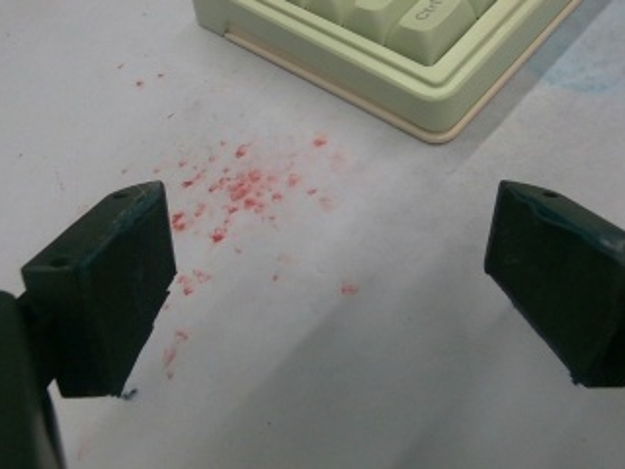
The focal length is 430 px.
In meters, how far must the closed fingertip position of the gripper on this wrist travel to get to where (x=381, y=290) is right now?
0.031

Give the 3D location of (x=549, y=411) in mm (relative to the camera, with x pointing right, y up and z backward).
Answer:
(55, -41, -98)

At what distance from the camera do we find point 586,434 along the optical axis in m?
0.094

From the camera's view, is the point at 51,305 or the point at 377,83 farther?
the point at 377,83

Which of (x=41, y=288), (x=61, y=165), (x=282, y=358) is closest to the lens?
(x=41, y=288)

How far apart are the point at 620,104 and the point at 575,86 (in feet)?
0.045

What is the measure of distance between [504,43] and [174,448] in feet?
0.505

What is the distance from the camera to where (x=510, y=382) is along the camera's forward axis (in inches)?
4.07

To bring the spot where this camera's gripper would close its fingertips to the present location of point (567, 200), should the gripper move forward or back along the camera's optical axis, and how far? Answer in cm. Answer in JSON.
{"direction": "back", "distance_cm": 2.0}

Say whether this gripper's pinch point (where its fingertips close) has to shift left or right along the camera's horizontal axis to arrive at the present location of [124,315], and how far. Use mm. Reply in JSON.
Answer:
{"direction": "left", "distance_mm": 40}

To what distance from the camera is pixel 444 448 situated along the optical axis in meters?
0.101

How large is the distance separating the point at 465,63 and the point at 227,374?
11.6 centimetres

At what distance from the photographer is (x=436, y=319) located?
0.378 ft

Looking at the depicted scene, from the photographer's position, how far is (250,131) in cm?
16.9

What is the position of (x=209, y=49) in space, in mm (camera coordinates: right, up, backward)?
(-49, 88, -202)

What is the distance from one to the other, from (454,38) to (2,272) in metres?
0.195

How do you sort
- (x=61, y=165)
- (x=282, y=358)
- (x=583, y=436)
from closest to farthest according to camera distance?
(x=583, y=436) → (x=282, y=358) → (x=61, y=165)

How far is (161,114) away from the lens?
0.191m

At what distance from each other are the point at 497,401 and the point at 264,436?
0.200 feet

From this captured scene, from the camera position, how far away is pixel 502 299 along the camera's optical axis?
0.369 feet

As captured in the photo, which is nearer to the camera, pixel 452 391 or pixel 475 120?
pixel 452 391

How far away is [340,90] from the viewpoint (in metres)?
0.157

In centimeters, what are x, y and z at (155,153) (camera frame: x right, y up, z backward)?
(-6.7, 3.5, -18.1)

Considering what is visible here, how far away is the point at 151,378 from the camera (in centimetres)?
13.4

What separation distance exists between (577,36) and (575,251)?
104mm

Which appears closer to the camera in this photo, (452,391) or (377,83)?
(452,391)

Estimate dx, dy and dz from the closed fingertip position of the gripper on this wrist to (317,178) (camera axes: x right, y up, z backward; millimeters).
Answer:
(-2, 15, -41)
